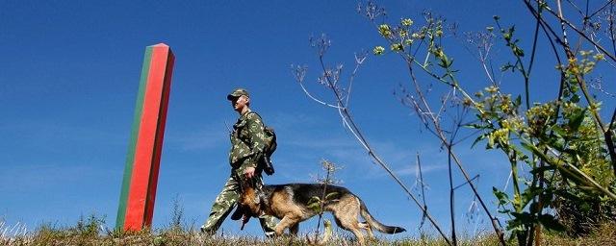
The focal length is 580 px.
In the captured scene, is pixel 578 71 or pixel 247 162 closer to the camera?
pixel 578 71

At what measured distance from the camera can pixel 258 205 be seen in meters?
8.48

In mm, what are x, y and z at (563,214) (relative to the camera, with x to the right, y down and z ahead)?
(3833, 1379, 8719)

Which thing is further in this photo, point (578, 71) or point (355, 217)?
point (355, 217)

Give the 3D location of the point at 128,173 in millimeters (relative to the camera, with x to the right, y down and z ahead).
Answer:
(-2586, 728, 8375)

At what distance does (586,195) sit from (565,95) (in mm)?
480

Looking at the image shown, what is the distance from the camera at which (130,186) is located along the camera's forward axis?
832cm

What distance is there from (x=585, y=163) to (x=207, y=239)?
215 inches

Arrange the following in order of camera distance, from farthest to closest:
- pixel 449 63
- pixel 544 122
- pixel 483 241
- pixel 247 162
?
pixel 247 162, pixel 483 241, pixel 449 63, pixel 544 122

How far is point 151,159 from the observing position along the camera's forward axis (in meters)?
8.40

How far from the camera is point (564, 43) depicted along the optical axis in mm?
2197

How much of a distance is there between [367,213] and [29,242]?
477 cm

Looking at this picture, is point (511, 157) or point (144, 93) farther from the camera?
point (144, 93)

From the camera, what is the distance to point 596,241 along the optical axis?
6.97m

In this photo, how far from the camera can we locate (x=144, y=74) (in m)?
8.85

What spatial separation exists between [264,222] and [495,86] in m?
6.72

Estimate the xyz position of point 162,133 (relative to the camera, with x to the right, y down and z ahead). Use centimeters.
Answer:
(-221, 15, 882)

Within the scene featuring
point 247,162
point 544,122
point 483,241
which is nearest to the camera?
point 544,122

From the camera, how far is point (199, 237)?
7.13 m

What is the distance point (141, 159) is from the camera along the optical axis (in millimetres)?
8414

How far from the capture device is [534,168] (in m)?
2.15

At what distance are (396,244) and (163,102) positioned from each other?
4.11 m

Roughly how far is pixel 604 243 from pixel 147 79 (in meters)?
6.60
